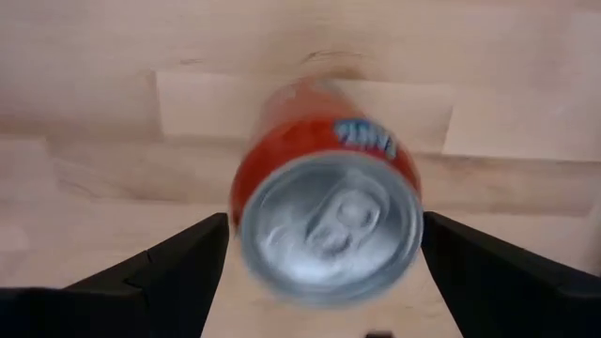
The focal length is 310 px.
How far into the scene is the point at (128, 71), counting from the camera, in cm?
18.2 cm
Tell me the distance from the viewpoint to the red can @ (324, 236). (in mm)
87 mm
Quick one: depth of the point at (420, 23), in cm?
17.3 cm
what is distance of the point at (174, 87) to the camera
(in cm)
18.6 cm
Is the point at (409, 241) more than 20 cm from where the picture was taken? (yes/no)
No
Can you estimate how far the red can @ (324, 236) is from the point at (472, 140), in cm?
16.4 cm
